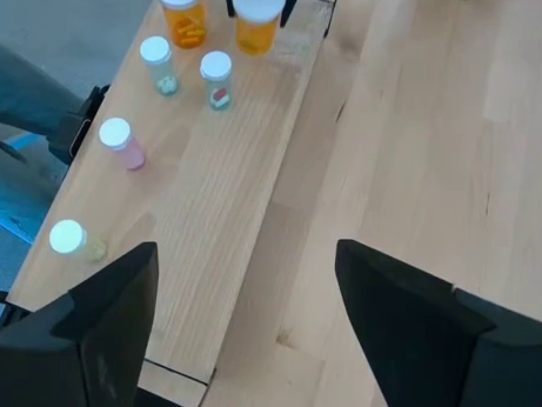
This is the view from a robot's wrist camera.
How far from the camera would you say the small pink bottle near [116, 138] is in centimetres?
31.5 cm.

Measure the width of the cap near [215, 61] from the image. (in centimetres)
2.6 cm.

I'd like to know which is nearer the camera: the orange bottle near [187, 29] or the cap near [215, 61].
The cap.

